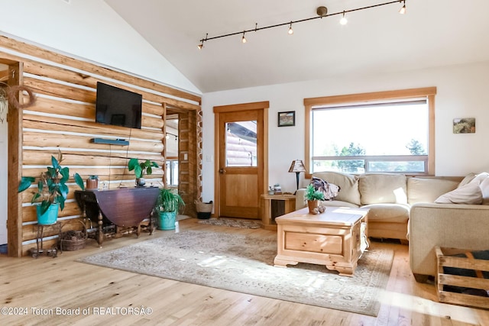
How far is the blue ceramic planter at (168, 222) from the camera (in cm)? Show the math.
Endpoints: (157, 220), (176, 220)
Actual span ≈ 27.8 cm
Apparent span = 176 - 157 = 19 px
Focal length ≈ 320 px
Distance from the camera = focal length * actual span / apparent span = 320 * 27.8 / 19 = 468.2 cm
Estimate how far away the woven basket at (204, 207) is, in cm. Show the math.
Endpoints: (195, 207), (213, 207)
Actual span ≈ 30.9 cm
Apparent span = 213 - 195 = 18 px
Distance from the camera = focal length * actual span / apparent span = 320 * 30.9 / 18 = 549.3 cm
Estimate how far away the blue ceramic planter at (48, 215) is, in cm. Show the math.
Endpoints: (36, 213), (58, 213)
Actual span ≈ 22.7 cm
Apparent span = 58 - 36 = 22 px
Distance from the camera = focal length * actual span / apparent span = 320 * 22.7 / 22 = 330.2 cm
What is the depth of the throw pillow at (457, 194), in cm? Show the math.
Endpoints: (435, 200), (482, 200)
Actual span ≈ 35.7 cm
Apparent span = 482 - 435 = 47 px
Distance from the camera = focal length * actual span / apparent span = 320 * 35.7 / 47 = 243.1 cm
